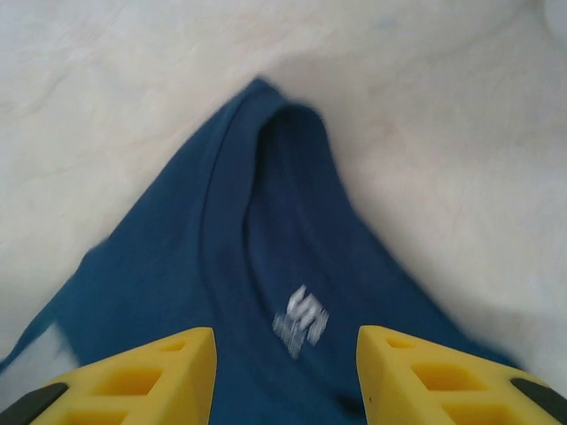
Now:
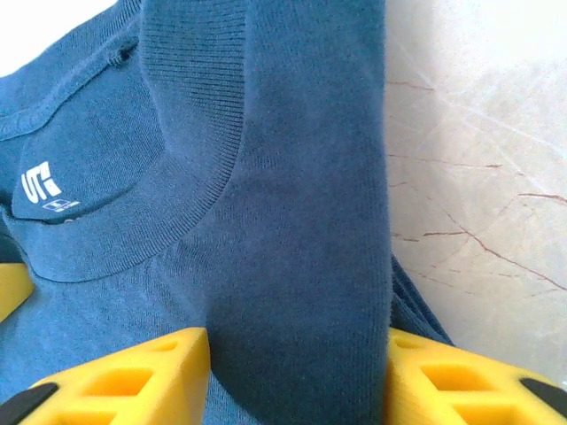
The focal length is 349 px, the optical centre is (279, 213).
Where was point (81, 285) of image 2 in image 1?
out of view
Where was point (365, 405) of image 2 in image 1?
moved
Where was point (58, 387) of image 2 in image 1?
on the gripper
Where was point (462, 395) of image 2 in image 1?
on the gripper
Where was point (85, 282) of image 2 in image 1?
out of view
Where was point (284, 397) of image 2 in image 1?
out of view
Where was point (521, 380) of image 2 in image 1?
on the gripper
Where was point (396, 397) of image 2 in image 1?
on the gripper
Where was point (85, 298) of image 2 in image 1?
out of view
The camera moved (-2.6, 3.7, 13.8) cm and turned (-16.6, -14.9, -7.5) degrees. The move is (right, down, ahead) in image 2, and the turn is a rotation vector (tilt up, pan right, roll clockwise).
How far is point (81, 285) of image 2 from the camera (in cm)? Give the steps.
In image 1: out of view, so can't triangulate
Estimated depth: about 13.1 cm
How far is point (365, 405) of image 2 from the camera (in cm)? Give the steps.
In image 1: it moved, so can't triangulate
Estimated depth: about 7.5 cm
